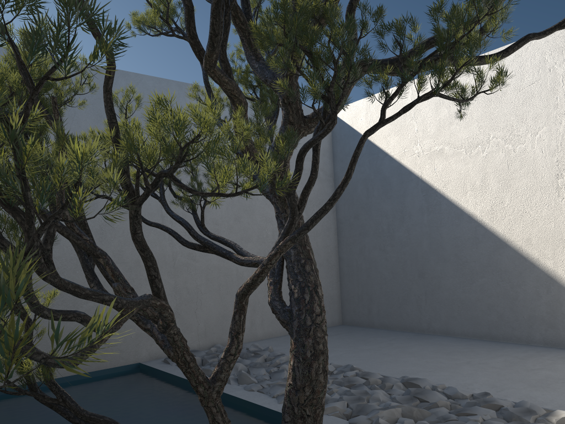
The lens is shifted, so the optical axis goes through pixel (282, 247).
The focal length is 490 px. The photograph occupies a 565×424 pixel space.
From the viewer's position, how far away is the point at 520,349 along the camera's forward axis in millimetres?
4249

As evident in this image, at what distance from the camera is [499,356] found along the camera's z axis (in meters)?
4.03

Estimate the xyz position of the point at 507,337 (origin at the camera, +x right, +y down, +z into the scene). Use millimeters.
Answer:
(2116, 846, 4582)

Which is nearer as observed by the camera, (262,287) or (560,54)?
(560,54)

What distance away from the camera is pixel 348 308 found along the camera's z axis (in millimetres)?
6161

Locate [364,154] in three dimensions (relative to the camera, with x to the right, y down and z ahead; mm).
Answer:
(992, -1120, 5871)

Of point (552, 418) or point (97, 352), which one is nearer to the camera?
point (552, 418)

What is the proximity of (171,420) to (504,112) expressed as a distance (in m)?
3.91

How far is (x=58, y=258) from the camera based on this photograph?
417cm

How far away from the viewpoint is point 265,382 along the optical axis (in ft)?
11.6

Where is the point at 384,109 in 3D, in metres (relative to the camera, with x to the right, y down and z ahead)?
(0.30, -0.40, 1.43)

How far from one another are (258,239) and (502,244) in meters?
2.51

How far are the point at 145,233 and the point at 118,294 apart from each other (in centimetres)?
335

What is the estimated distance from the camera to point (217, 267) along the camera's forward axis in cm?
515

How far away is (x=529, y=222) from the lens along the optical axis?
14.4ft

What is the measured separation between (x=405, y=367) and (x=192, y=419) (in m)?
1.74

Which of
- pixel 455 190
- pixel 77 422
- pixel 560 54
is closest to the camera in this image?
pixel 77 422

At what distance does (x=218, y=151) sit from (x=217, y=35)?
662 mm

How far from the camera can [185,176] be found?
4956 millimetres

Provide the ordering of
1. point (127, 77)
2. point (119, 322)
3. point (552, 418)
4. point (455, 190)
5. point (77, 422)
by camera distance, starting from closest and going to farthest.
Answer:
point (119, 322)
point (77, 422)
point (552, 418)
point (127, 77)
point (455, 190)

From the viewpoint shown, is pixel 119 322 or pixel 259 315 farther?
pixel 259 315

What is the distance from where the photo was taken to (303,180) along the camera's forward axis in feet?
19.5

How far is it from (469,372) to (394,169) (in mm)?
2654
